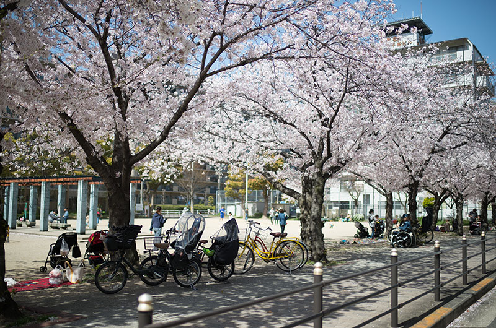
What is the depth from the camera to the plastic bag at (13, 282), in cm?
785.9
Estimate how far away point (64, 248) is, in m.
9.445
